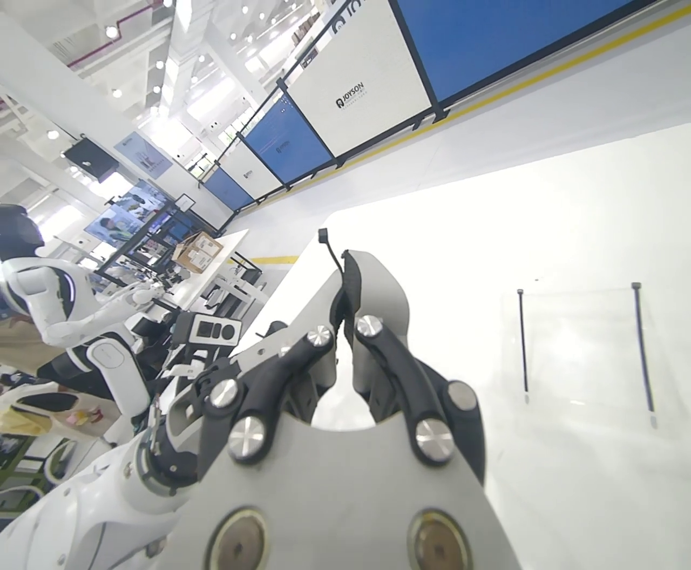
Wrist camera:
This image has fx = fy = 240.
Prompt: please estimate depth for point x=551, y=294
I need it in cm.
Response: Roughly 25.6 centimeters.

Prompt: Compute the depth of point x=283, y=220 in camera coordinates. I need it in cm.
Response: It's 294.9 centimeters away.

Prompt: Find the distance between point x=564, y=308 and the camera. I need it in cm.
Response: It's about 24.2 centimeters away.

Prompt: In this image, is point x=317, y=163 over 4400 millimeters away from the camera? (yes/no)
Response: No

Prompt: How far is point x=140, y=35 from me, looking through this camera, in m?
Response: The depth is 3.403 meters.

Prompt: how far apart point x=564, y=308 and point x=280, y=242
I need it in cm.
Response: Close to 260.5 centimeters.

